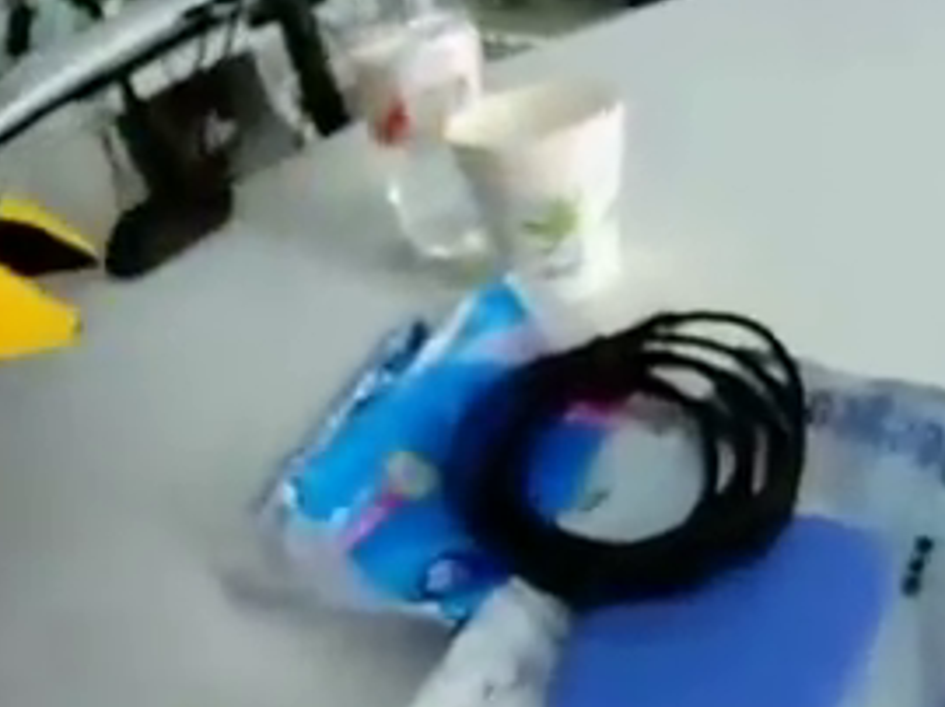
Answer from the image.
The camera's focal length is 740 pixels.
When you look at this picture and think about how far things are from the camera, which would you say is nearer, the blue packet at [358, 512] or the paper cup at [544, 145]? the blue packet
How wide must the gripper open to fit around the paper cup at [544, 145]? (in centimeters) approximately 6.0 centimeters
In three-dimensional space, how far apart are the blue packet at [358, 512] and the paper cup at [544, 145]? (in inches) approximately 5.9 inches
